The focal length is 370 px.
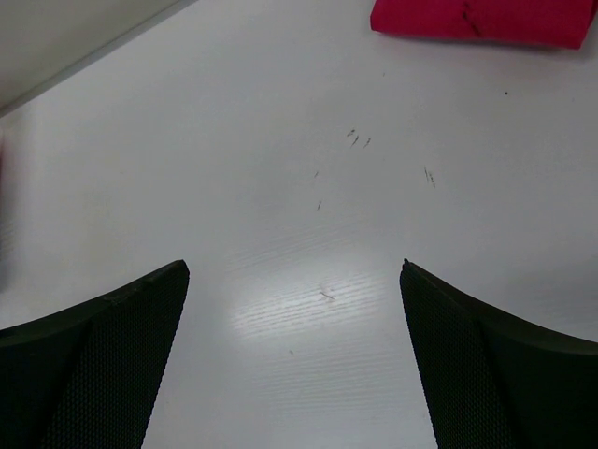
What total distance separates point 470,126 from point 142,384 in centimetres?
35.8

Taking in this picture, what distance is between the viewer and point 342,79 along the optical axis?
421mm

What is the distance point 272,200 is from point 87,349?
1.151 feet

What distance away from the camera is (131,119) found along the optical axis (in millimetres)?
539

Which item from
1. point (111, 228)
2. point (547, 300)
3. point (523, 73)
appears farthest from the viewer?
point (111, 228)

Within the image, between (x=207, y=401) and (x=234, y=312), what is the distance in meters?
0.105

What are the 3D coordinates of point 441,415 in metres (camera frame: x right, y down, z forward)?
(0.038, 0.055, 0.104)

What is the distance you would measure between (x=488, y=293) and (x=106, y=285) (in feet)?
1.555

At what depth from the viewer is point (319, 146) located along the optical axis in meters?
0.418

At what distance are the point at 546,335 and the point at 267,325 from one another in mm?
352

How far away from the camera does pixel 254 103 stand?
1.512 ft

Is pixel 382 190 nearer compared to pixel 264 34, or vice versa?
pixel 382 190

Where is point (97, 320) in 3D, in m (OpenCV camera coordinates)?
(-0.050, 0.024, 0.087)

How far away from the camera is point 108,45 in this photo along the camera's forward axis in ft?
1.927

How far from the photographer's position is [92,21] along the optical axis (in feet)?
1.833

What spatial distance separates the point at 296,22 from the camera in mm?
457

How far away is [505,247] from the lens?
13.07 inches

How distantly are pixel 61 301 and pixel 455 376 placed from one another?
0.597 m

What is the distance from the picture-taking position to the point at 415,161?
0.375 metres

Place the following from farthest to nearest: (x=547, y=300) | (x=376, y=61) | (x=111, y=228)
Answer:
(x=111, y=228), (x=376, y=61), (x=547, y=300)

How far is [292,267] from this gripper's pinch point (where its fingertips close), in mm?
259

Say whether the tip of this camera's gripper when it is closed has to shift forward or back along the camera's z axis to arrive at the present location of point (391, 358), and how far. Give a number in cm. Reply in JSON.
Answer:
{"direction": "forward", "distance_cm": 20.3}

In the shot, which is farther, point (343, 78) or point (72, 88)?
point (72, 88)

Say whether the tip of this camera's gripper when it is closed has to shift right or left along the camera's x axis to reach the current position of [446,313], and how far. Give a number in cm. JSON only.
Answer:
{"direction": "right", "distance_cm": 4.4}

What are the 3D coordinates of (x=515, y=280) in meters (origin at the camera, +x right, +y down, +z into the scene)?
(0.186, 0.052, 0.325)

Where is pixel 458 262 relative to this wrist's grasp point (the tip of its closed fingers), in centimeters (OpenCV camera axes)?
(14.8, 1.9, 19.5)
